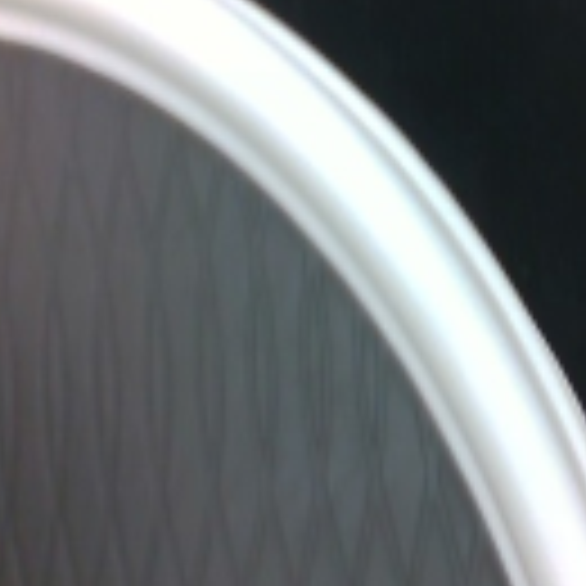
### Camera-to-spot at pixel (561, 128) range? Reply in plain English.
Roughly 35.7cm from the viewpoint.

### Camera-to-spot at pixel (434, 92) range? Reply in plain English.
Roughly 36.9cm from the viewpoint.

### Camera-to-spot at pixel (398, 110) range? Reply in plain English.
Roughly 37.2cm from the viewpoint.

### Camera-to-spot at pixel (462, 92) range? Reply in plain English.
Roughly 36.7cm from the viewpoint.

